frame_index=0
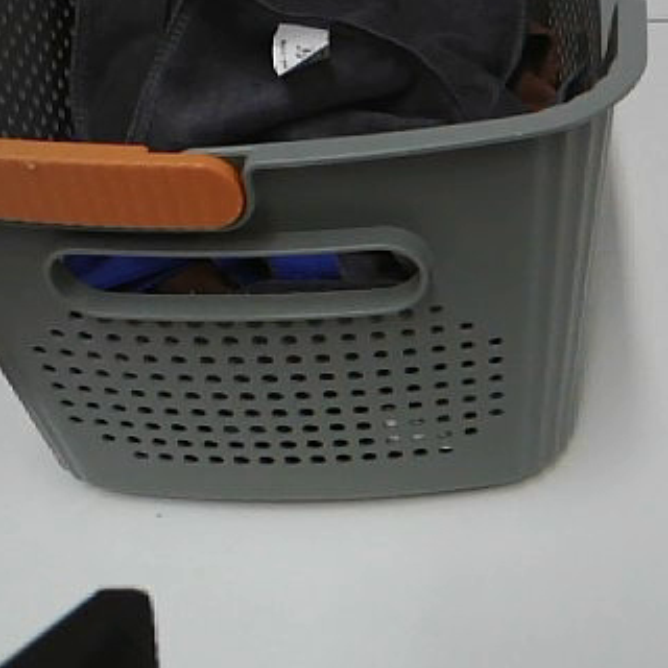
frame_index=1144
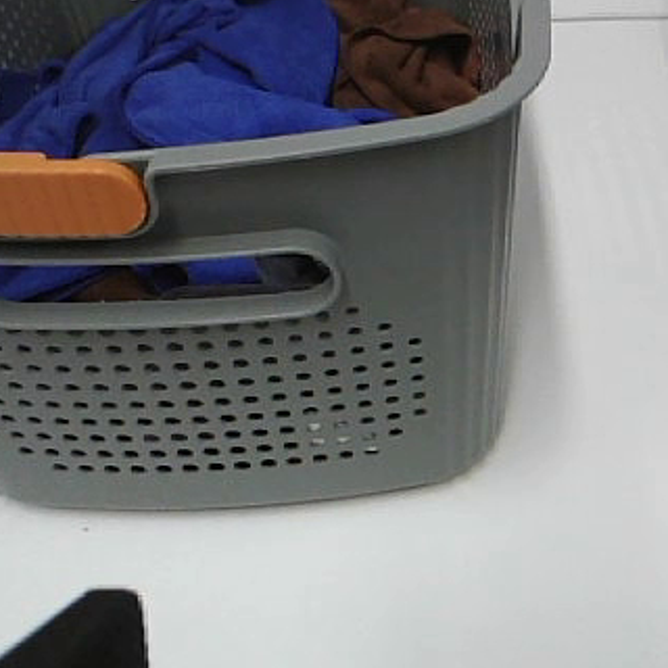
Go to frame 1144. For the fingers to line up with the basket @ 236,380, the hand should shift 73 mm to the left.
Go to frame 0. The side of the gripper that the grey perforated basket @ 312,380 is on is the left.
